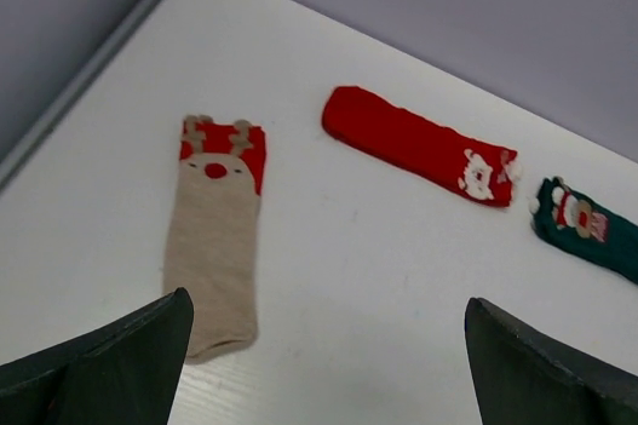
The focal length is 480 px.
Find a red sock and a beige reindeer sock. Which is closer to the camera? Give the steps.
Red sock: at (478, 171), depth ≈ 55.6 cm
Beige reindeer sock: at (212, 234), depth ≈ 43.4 cm
Comparison: 43.4 < 55.6
Answer: beige reindeer sock
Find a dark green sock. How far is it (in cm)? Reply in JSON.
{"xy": [570, 222], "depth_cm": 56.4}
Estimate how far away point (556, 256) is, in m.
0.551
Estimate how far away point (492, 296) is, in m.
0.504
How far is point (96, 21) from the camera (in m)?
0.524
